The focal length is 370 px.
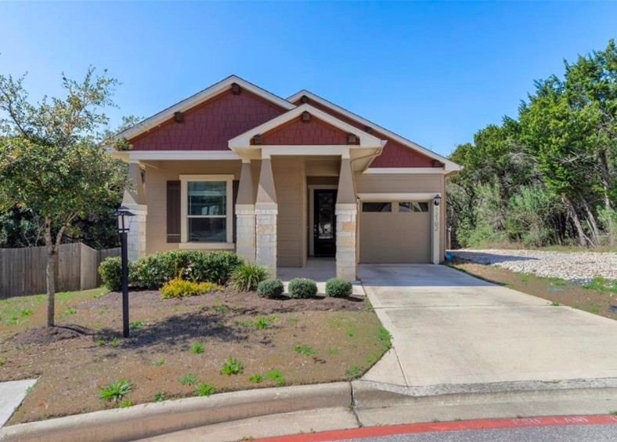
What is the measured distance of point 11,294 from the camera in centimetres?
1118

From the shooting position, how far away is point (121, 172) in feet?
19.5

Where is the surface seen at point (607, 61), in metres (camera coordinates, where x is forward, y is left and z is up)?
(20.28, -16.17, 8.63)

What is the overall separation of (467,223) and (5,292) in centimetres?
2374

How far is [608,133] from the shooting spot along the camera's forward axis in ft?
61.4

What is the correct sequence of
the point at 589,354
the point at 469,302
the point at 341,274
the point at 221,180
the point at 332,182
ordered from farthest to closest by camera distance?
the point at 332,182 → the point at 221,180 → the point at 341,274 → the point at 469,302 → the point at 589,354

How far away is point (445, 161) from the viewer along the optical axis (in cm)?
1298

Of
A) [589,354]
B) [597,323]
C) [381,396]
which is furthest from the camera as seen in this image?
[597,323]

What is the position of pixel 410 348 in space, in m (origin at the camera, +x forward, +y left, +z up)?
(4.77, -1.30, -1.62)

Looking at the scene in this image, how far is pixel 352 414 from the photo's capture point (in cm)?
344

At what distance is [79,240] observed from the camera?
1617 centimetres

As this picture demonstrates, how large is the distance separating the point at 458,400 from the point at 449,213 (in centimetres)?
2358

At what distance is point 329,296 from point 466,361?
334 cm

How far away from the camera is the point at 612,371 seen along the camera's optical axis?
13.2 ft

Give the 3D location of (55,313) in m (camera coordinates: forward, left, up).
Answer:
(6.65, 4.48, -1.65)

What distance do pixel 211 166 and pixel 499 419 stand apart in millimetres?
9784

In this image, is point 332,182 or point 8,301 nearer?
point 8,301

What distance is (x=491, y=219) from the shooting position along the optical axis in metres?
22.5

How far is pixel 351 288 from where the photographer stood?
24.8 feet

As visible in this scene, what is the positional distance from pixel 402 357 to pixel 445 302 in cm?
307

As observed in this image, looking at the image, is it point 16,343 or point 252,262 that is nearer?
point 16,343

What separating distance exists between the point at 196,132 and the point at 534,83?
78.1 ft

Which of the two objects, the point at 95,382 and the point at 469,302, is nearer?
the point at 95,382
